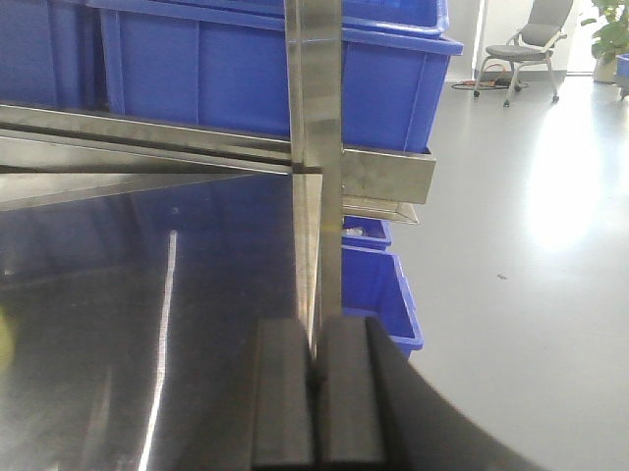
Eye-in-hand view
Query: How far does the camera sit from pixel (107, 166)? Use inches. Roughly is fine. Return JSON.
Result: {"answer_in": 25}
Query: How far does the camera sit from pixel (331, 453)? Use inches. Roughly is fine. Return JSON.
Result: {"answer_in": 3}
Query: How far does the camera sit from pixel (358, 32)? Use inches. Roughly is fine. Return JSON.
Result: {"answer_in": 24}
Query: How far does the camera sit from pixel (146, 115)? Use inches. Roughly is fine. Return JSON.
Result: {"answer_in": 26}
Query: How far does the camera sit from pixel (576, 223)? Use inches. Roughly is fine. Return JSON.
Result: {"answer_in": 97}
